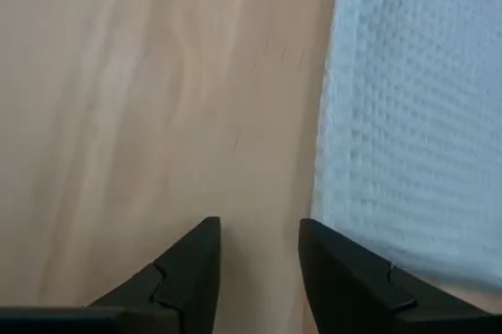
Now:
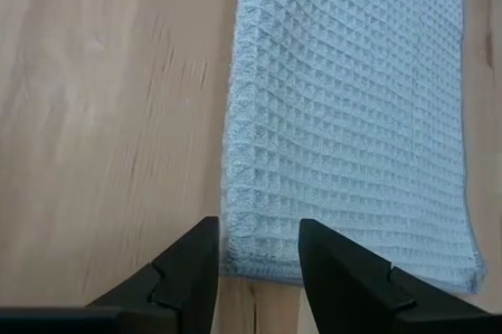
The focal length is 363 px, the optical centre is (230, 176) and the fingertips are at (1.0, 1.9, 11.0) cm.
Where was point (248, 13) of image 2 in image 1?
out of view
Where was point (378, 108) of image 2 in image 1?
[466, 100]
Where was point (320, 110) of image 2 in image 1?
[409, 98]
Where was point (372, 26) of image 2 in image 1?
[465, 15]
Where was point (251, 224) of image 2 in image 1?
[346, 204]
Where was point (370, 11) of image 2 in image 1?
[463, 0]
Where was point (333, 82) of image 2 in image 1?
[423, 70]
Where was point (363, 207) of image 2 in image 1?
[446, 200]
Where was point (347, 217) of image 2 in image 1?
[428, 209]
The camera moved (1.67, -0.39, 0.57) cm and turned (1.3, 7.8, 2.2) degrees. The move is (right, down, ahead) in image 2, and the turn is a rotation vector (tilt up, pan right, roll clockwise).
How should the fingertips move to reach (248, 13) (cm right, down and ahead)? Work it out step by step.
In image 1: out of view, so can't triangulate
Depth by eye ≈ 14.5 cm
Right of the camera = (x − centre x) × depth ÷ focal length = (248 − 230) × 14.5 ÷ 363 = 0.7 cm
Down from the camera = (y − centre y) × depth ÷ focal length = (13 − 176) × 14.5 ÷ 363 = -6.5 cm
Offset = (right, down, depth) − fingertips = (0.7, -6.5, 14.5) − (1.0, 1.9, 11.0) = (-0.3, -8.4, 3.5) cm
Would closing now pinch that exact spot? no
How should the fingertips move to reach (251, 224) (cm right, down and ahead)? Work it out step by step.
In image 1: (346, 204)
Lens distortion: small
Without the rotation = (346, 204) rotated by (-1.3, -7.8, -2.2) degrees = (295, 208)
Disparity in x = 295 − 251 = 44 px
Pixels from centre = 295 − 230 = 65 px
Depth = (focal length × move right − pixels from centre × move ahead) ÷ disparity = (363 × 1.67 − 65 × 0.57) ÷ 44 = (606.21 − 37.05) ÷ 44 = 569.16 ÷ 44 = 12.9 cm
Right of the camera = (x − centre x) × depth ÷ focal length = (251 − 230) × 12.9 ÷ 363 = 0.7 cm
Down from the camera = (y − centre y) × depth ÷ focal length = (224 − 176) × 12.9 ÷ 363 = 1.7 cm
Offset = (right, down, depth) − fingertips = (0.7, 1.7, 12.9) − (1.0, 1.9, 11.0) = (-0.3, -0.2, 1.9) cm
Would closing now pinch that exact spot? no
